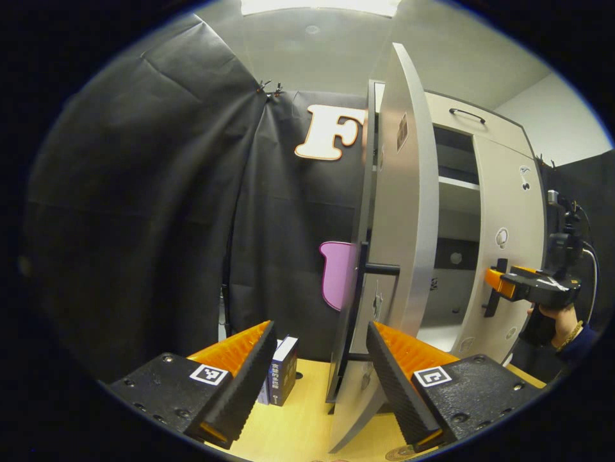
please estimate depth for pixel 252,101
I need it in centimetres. 64.0 cm
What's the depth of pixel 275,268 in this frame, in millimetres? 677 mm
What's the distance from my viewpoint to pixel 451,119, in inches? 13.1 in
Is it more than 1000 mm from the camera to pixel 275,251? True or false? false
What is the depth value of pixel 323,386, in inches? 19.7 in
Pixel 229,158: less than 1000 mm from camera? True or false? true
